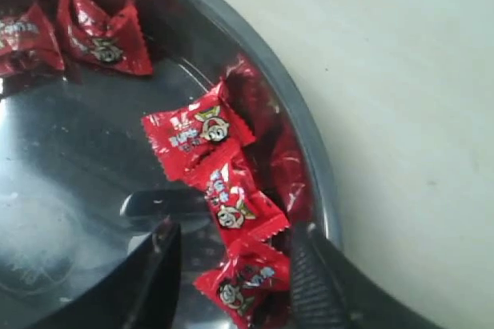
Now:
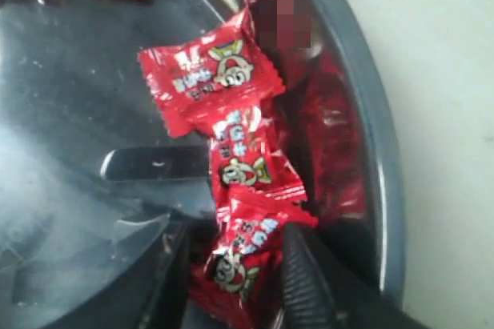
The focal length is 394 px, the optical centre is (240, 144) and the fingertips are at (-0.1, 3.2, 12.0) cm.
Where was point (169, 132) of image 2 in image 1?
[168, 177]
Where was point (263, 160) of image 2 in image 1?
[242, 201]
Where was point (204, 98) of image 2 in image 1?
[193, 150]
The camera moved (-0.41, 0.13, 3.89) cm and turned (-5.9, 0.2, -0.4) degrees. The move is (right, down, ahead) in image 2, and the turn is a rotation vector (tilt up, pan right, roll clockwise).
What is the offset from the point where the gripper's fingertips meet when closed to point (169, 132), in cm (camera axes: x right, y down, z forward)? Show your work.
Same point in image 1: (168, 177)
Lens distortion: small
Corrected for the turn = (168, 177) rotated by (5.9, -0.2, 0.4) degrees = (167, 136)
Parallax in y = 136 − 132 = 4 px, too small to triangulate
Depth by eye ≈ 12.0 cm
Right of the camera = (x − centre x) × depth ÷ focal length = (169 − 240) × 12.0 ÷ 394 = -2.2 cm
Down from the camera = (y − centre y) × depth ÷ focal length = (132 − 144) × 12.0 ÷ 394 = -0.4 cm
Offset = (right, down, depth) − fingertips = (-2.2, -0.4, 12.0) − (-0.1, 3.2, 12.0) = (-2.1, -3.6, 0.0) cm
Would closing now pinch that exact spot? no
